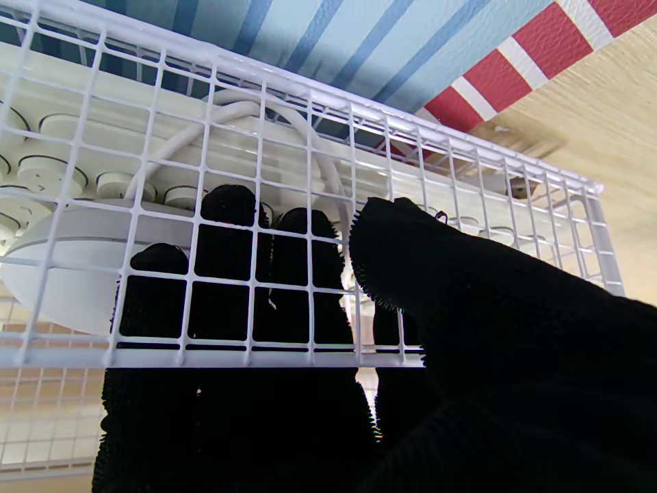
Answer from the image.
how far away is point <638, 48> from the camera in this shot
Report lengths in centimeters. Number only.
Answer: 11.8
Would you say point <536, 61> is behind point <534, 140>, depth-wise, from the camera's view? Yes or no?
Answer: No.
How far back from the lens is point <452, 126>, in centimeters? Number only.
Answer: 14.7
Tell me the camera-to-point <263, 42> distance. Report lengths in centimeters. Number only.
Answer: 11.9
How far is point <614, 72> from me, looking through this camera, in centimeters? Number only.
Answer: 12.9
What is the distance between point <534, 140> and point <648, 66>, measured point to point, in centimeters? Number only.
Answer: 4.5
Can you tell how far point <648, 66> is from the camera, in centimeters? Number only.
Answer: 12.5
